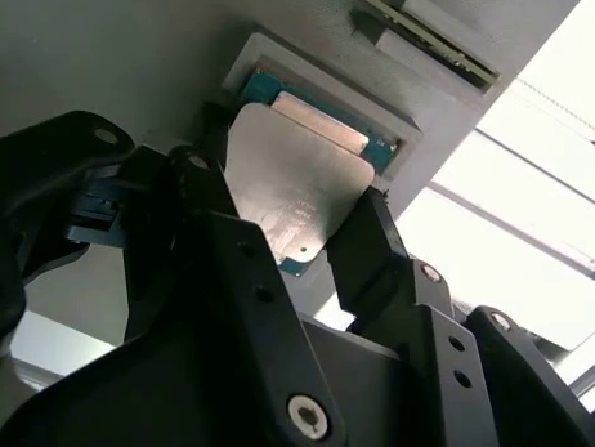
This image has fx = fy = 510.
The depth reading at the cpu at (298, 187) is 6 inches.
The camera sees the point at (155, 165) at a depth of 4 inches.
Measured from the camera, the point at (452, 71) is 5 inches away.
